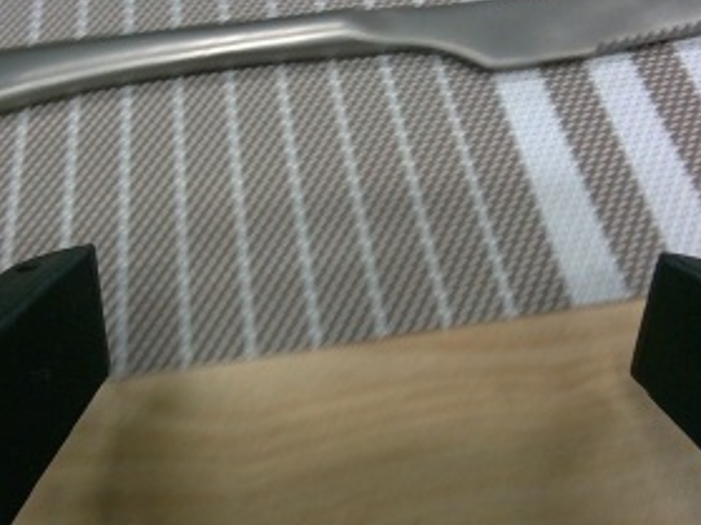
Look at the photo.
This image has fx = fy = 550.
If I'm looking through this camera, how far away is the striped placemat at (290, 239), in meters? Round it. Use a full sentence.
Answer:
The distance from the camera to the striped placemat at (290, 239) is 0.12 meters.
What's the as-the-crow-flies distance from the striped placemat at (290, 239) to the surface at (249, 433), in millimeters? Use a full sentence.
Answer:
The surface at (249, 433) lies at a distance from the striped placemat at (290, 239) of about 40 millimeters.
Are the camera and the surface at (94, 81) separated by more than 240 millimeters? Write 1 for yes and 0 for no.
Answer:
0
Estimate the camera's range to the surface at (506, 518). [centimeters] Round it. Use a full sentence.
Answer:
The distance between the lens and the surface at (506, 518) is 10 centimeters.
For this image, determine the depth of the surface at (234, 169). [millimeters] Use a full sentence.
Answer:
The surface at (234, 169) sits 122 millimeters from the camera.
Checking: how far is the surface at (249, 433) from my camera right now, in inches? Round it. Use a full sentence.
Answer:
In camera coordinates, the surface at (249, 433) has a depth of 4 inches.
